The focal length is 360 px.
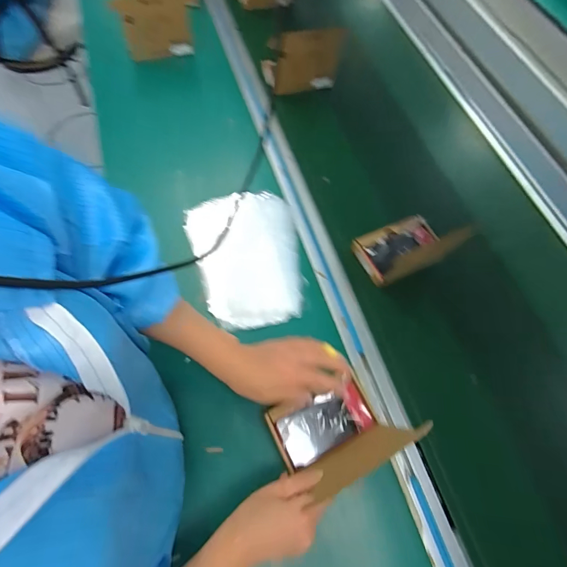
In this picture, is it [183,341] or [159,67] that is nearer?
[183,341]

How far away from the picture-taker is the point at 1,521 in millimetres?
156

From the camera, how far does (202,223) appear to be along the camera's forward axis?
0.617 m

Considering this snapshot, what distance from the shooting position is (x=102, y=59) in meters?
0.760

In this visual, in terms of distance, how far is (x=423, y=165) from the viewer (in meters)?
0.939

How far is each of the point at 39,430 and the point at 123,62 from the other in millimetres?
827

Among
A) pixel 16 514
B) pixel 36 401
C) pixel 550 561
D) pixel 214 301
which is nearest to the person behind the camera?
pixel 16 514

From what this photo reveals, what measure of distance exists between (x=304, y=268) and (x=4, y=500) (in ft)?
1.538

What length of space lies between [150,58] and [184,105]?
12.1 cm

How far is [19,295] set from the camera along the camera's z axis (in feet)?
0.628

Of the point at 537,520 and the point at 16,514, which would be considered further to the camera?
the point at 537,520

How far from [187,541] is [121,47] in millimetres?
897

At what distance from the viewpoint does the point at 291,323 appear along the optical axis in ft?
1.790

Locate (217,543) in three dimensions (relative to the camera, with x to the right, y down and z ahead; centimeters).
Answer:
(-6.1, 23.9, 33.5)

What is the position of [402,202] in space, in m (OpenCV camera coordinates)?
(0.331, -0.226, 1.014)

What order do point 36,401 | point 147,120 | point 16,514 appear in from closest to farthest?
point 16,514
point 36,401
point 147,120

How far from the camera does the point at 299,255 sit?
59.3 centimetres

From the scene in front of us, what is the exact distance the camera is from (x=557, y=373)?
74.8 cm

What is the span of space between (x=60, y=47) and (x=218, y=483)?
55.57 inches

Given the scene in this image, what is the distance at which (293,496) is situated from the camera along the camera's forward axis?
0.360 meters

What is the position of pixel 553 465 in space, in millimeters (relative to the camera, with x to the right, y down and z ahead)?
(518, 349, 698)

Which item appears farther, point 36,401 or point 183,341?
point 183,341
